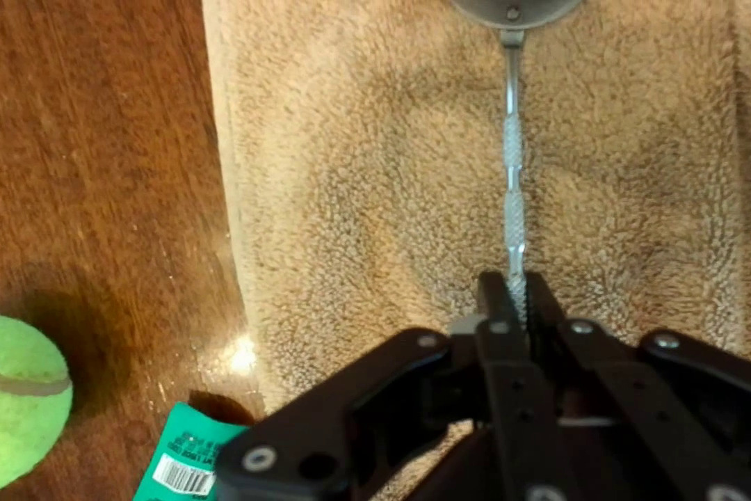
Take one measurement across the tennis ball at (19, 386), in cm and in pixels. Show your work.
Real span ≈ 5.4 cm
Endpoints: (19, 320), (19, 476)
Span in pixels = 476 - 320 = 156 px
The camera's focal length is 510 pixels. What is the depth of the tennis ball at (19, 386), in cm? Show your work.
Depth = focal length · real span / span in pixels = 510 · 5.4 / 156 = 17.7 cm
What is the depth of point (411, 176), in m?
0.19
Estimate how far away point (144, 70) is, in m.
0.19
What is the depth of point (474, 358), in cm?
12.2
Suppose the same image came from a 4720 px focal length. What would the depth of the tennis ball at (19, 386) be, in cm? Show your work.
Depth = focal length · real span / span in pixels = 4720 · 5.4 / 156 = 163.4 cm
